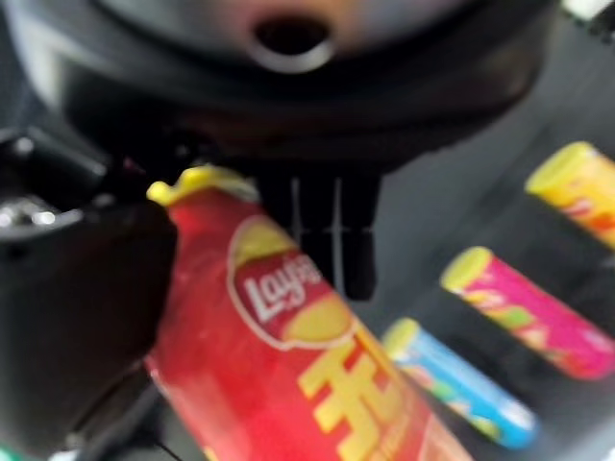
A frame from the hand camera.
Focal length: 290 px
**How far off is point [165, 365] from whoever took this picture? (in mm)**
87 millimeters

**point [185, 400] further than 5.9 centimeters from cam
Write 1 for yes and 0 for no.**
1

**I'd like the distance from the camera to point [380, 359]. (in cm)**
9.9 centimeters

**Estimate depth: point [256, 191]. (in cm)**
10.3 centimeters

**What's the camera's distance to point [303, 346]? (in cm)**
8.3 centimeters

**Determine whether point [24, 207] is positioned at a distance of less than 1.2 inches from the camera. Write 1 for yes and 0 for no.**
0

